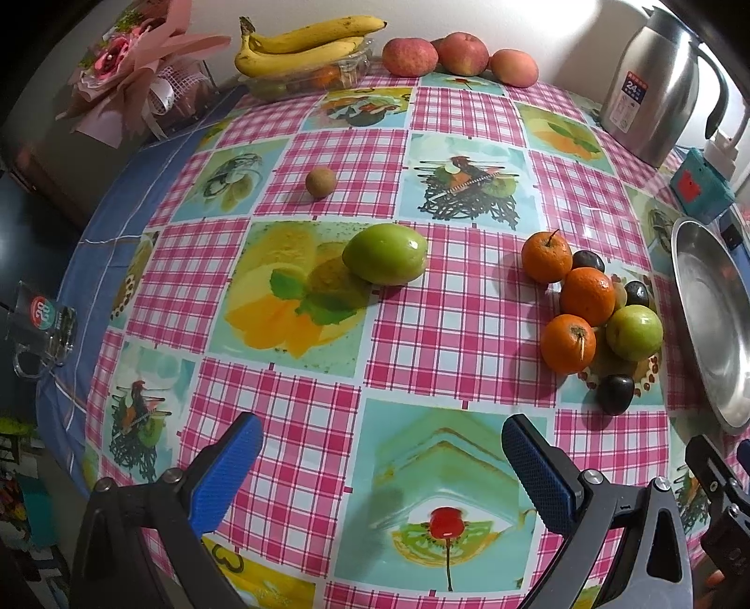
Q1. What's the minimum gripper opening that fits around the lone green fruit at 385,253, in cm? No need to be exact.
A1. 5 centimeters

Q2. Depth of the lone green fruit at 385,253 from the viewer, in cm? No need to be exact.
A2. 16 centimeters

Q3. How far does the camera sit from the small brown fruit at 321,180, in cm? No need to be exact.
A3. 20 centimeters

